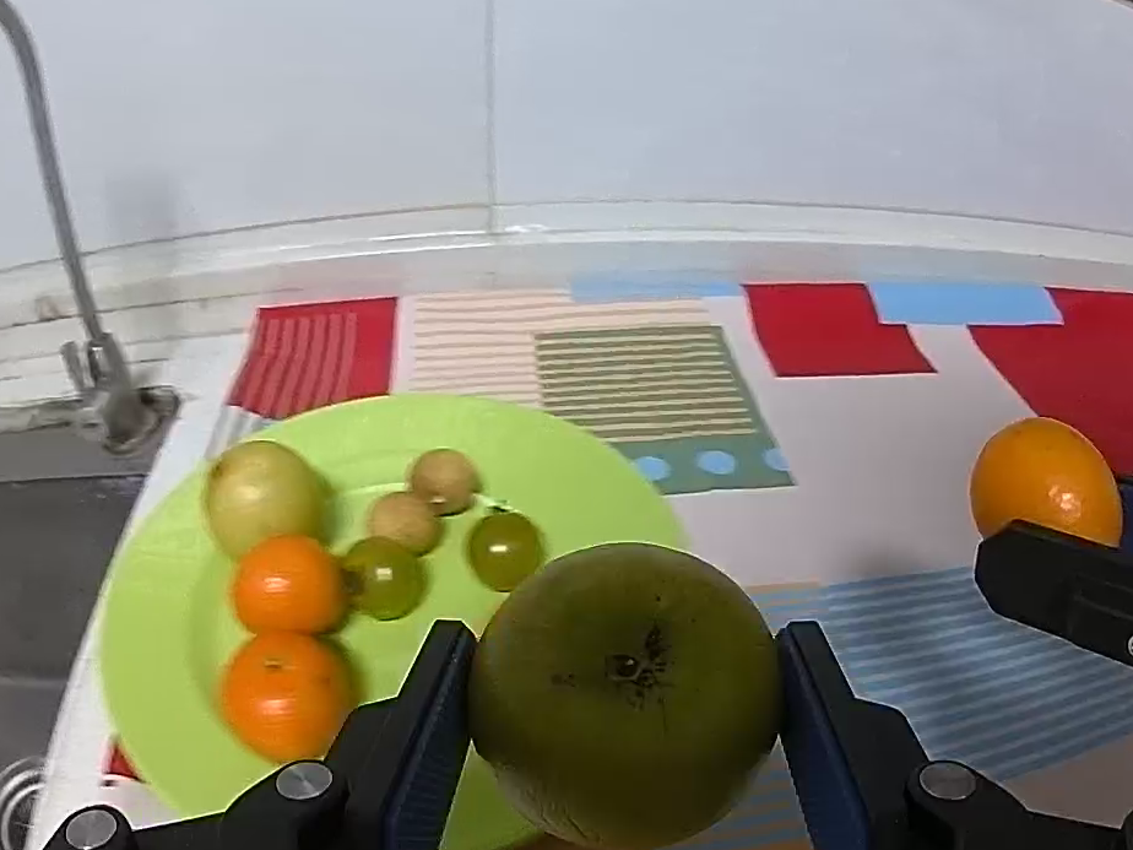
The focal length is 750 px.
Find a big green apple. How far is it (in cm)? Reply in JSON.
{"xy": [624, 696], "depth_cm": 9.8}
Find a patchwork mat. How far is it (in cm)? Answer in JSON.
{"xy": [879, 399], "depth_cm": 39.9}
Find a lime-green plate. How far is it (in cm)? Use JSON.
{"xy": [193, 595], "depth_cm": 25.1}
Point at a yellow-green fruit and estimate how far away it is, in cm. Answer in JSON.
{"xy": [266, 493], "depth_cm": 25.1}
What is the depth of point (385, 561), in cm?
25.3
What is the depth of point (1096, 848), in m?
0.07
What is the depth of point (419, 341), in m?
0.41
